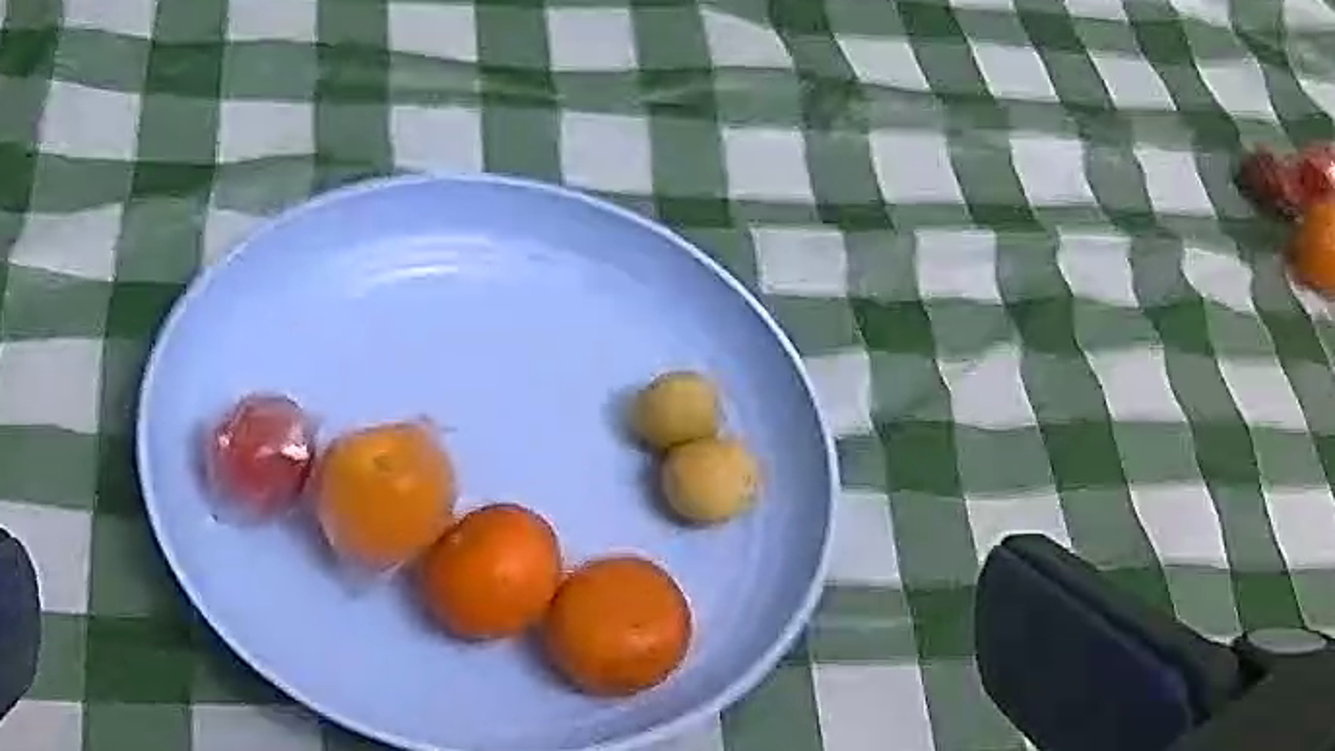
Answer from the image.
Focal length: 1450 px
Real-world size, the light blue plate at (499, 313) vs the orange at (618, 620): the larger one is the light blue plate.
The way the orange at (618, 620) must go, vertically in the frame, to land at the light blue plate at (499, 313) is up.
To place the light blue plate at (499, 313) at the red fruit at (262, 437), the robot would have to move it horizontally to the left in the image.
